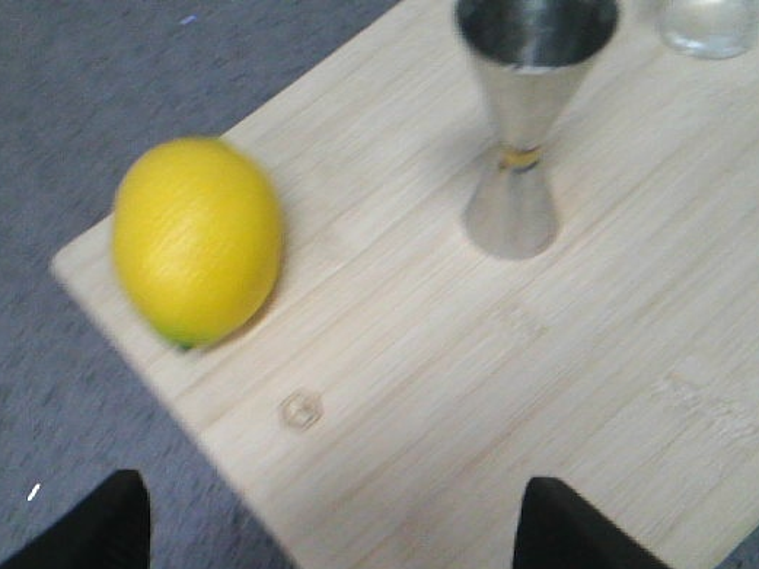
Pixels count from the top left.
What lateral offset do the fingertips have to make up to be aligned with the lemon? Roughly is fine. Don't use digits.
Forty-eight millimetres left
Please estimate how far the lemon lies ahead of the gripper tips along its pointing axis. Roughly is fine. Don't use digits.
One hundred fifty-nine millimetres
State the up/down offset of the lemon from the gripper's pointing line in the gripper's frame. Roughly is fine. Don't use digits.
Nineteen millimetres up
